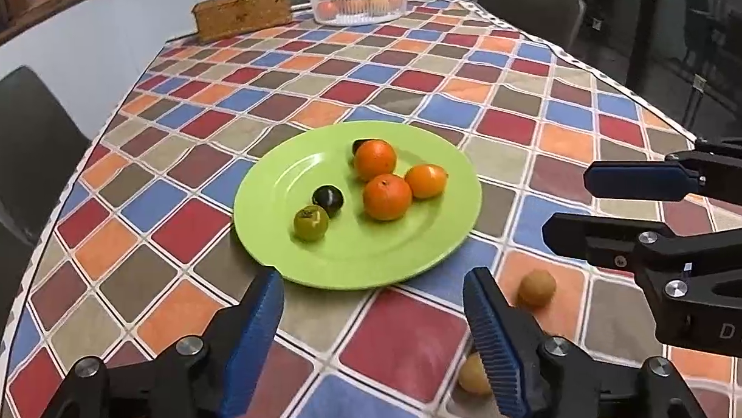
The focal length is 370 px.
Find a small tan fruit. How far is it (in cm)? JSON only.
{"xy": [473, 378], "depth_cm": 18.8}
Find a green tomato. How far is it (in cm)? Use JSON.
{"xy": [311, 222], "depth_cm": 29.0}
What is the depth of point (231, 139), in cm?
45.2
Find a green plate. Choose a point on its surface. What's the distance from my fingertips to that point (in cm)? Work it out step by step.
Where the fingertips would meet: at (373, 276), depth: about 13.1 cm
Green plate: at (362, 252), depth: about 28.9 cm
Forward = object depth - fingertip depth = 28.9 - 13.1 = 15.8 cm
Right of the fingertips: about -0.9 cm
Down from the fingertips: about 2.3 cm
Distance = sqrt(forward^2 + right^2 + down^2) = sqrt(15.8^2 + (-0.9)^2 + 2.3^2) = 16.0 cm
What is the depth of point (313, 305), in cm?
26.0
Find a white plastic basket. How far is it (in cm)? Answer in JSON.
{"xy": [338, 8], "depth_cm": 81.2}
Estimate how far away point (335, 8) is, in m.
0.814
